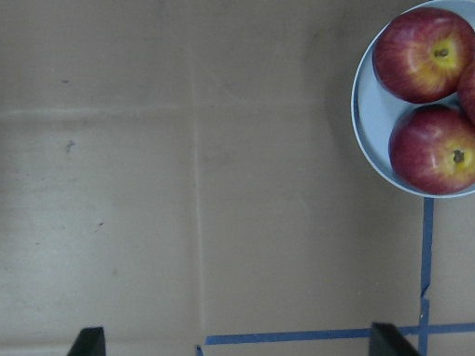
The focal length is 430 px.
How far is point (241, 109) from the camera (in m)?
0.415
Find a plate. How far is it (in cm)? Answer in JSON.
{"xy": [378, 109], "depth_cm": 41.1}
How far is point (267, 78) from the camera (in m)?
0.411
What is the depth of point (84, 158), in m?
0.419
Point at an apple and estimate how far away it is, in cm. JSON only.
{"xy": [423, 52], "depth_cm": 34.3}
